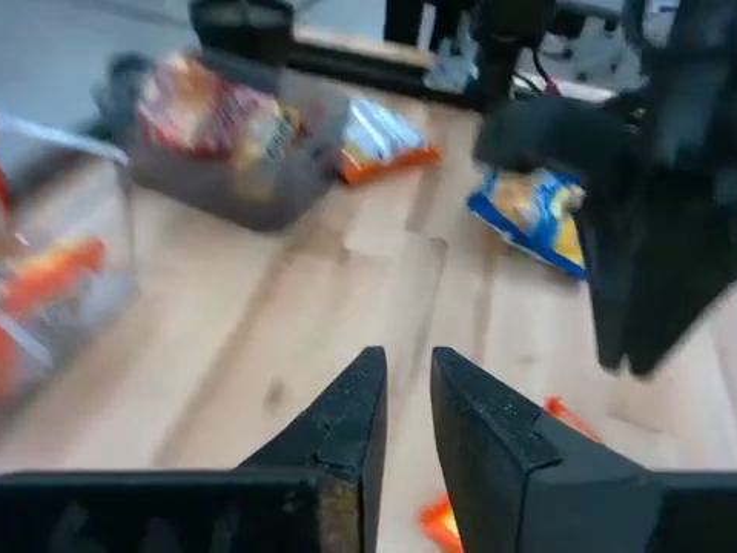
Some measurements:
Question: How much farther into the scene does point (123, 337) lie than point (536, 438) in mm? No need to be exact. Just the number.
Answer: 271

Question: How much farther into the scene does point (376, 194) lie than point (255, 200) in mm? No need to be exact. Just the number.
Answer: 80

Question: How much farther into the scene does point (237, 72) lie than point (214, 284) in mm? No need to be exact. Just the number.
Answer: 93

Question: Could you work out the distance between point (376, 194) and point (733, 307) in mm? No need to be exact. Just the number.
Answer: 331

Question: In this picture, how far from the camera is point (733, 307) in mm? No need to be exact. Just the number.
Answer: 428

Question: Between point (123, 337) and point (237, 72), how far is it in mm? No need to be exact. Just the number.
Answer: 276

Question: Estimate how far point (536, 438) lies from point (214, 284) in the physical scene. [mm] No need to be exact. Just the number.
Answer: 346

